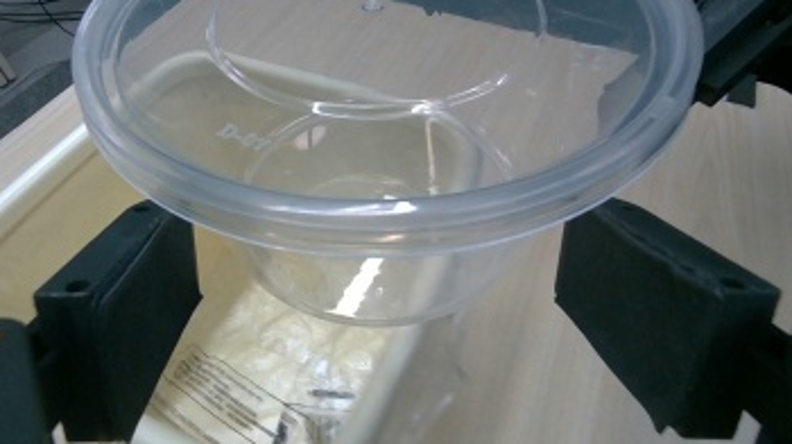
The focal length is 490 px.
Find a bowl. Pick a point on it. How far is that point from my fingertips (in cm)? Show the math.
Where the fingertips would meet: at (383, 218), depth ≈ 11.4 cm
Bowl: at (503, 57), depth ≈ 12.6 cm
Ahead = object depth - fingertip depth = 12.6 - 11.4 = 1.2 cm
Right of the fingertips ≈ 3.2 cm
Down from the fingertips ≈ -4.0 cm
Total distance = sqrt(ahead^2 + right^2 + down^2) = sqrt(1.2^2 + 3.2^2 + (-4.0)^2) = 5.3 cm
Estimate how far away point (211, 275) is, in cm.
32.8
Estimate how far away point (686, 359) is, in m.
0.06
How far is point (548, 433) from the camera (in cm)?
25.9
